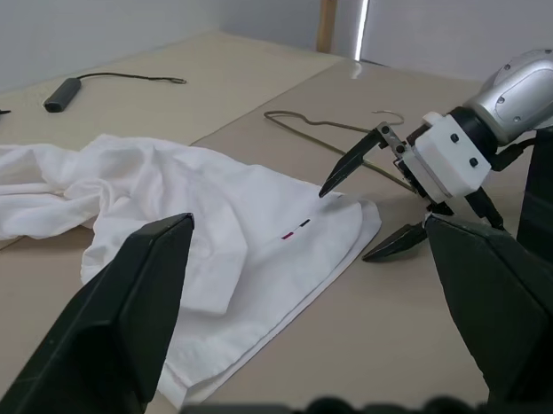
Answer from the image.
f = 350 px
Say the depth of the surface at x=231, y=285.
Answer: 28.2 cm
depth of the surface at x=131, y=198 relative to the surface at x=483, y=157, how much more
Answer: 6.3 cm
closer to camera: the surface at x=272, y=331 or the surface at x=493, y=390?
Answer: The surface at x=493, y=390
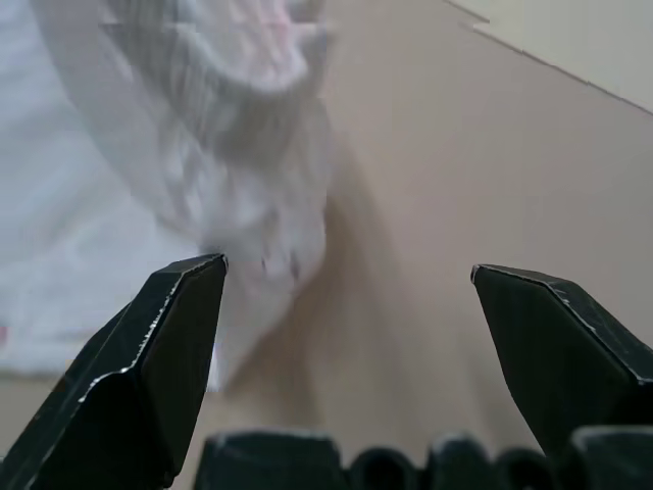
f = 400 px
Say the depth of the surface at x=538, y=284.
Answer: 7.6 cm
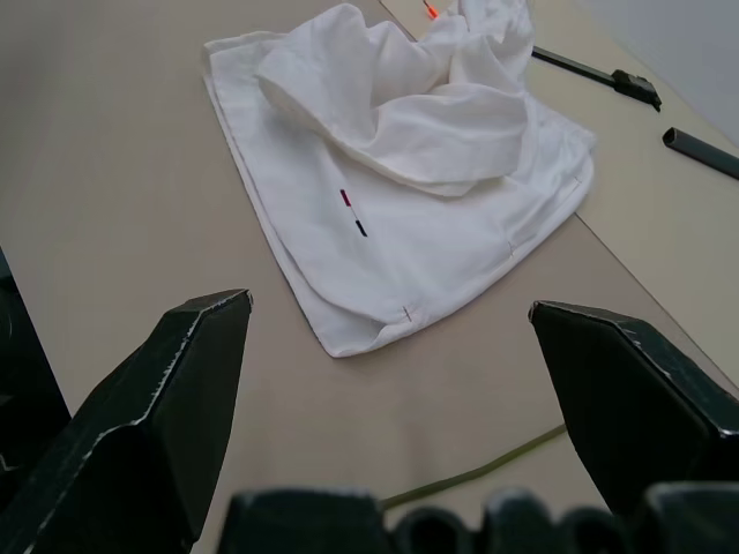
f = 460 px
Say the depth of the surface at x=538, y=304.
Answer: 10.1 cm
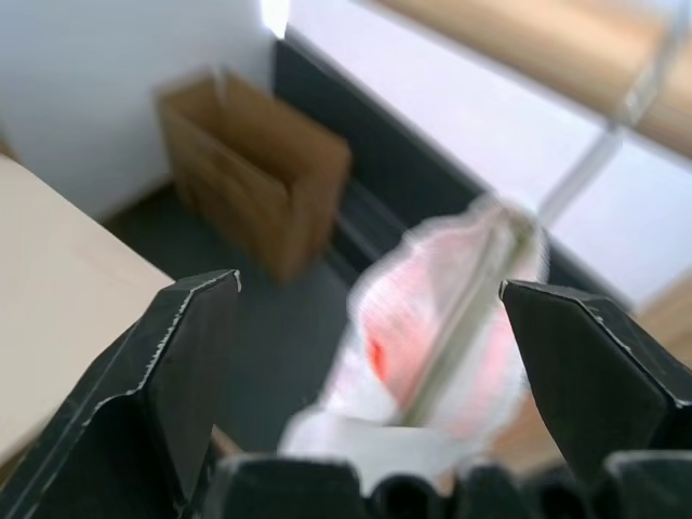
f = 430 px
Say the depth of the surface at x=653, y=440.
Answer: 6.1 cm
